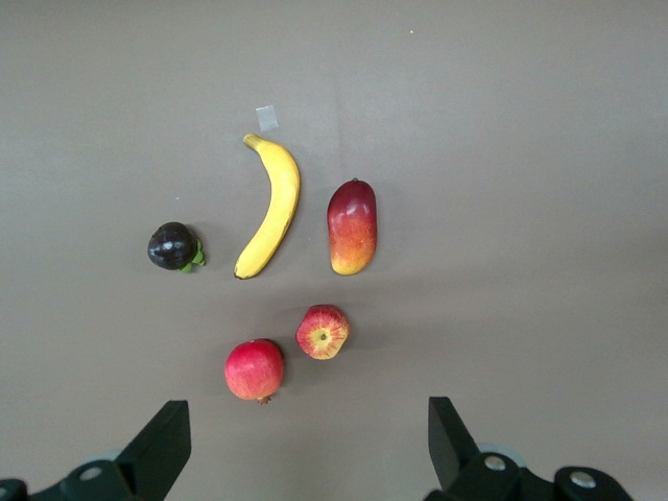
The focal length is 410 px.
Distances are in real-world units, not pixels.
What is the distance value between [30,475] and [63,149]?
50.0 cm

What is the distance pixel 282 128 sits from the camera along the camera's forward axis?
1.753 ft

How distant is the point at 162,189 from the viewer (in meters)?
0.549

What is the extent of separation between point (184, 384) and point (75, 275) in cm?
22.0

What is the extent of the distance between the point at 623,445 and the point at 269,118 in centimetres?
69.3

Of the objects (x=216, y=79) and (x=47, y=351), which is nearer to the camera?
(x=216, y=79)

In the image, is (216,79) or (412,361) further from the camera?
(412,361)

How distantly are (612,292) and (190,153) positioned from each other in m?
0.609

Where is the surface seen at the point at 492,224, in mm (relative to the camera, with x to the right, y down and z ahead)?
(210, -41, 547)

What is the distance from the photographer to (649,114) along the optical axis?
52.1 cm

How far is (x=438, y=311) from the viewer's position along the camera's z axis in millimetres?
568

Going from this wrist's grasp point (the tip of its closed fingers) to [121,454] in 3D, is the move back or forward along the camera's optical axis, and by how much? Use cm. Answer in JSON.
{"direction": "back", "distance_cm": 5.0}

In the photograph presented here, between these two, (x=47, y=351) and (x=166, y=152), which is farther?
(x=47, y=351)

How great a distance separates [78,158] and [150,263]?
0.559ft

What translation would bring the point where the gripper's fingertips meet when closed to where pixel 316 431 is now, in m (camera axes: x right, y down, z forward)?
(-0.020, 0.201, 0.436)

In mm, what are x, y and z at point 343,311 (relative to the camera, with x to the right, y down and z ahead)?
(9, 80, 571)

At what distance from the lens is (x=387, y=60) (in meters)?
0.518

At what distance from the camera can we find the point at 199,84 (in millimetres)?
527

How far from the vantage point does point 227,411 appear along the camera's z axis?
59.9cm

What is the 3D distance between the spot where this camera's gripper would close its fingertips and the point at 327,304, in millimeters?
404

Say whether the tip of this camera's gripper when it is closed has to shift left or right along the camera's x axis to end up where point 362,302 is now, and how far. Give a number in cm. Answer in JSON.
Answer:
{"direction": "right", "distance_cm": 4.6}

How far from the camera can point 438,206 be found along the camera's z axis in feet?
1.788

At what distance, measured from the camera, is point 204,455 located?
61.1 cm

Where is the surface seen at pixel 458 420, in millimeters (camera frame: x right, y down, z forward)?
(40, 54, 132)

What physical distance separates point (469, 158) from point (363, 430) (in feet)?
1.368
